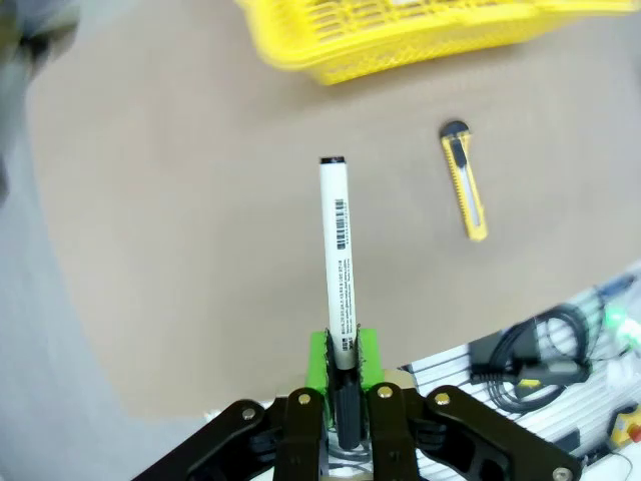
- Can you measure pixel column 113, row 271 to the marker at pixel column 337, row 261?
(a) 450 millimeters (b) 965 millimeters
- a
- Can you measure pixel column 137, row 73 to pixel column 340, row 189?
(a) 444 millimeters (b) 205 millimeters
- a
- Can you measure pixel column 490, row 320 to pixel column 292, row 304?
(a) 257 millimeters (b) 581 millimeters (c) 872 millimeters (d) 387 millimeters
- a
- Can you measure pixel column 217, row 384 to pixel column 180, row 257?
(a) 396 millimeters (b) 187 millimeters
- b
